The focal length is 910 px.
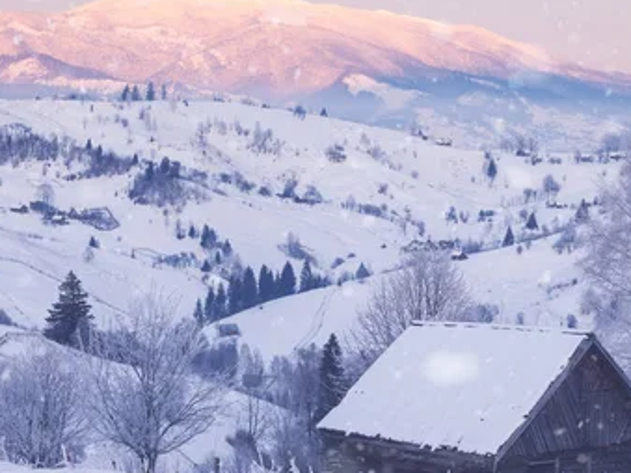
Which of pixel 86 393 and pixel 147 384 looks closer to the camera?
pixel 147 384

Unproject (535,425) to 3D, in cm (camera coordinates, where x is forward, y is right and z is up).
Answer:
(2159, 531, -459)

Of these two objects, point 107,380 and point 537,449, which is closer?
point 537,449

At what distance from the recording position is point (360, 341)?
174 feet

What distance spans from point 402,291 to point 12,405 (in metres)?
18.7

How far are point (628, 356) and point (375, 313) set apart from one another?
24.1 metres

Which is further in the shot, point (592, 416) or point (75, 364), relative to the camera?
point (75, 364)

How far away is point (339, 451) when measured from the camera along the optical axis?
24.7 m

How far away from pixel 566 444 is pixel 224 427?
159ft

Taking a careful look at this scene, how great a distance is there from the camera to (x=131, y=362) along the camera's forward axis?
33582 mm

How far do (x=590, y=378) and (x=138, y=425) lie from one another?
16083mm

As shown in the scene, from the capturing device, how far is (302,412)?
74.8 m

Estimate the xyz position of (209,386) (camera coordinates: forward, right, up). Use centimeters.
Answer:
(3506, -399, -569)

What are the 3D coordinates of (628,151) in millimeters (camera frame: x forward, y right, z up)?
(24498, 8665, 2357)

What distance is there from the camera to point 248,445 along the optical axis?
62073 mm

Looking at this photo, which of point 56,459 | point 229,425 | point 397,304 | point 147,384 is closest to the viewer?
point 147,384

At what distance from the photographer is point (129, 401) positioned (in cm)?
3227

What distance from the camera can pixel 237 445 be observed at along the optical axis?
203 feet

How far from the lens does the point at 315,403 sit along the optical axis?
2528 inches

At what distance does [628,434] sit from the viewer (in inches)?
948

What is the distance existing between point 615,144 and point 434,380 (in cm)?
877

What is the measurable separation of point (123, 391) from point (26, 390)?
28.0ft

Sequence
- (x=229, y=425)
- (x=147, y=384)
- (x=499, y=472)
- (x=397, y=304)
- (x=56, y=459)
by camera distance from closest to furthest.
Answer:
(x=499, y=472) → (x=147, y=384) → (x=56, y=459) → (x=397, y=304) → (x=229, y=425)
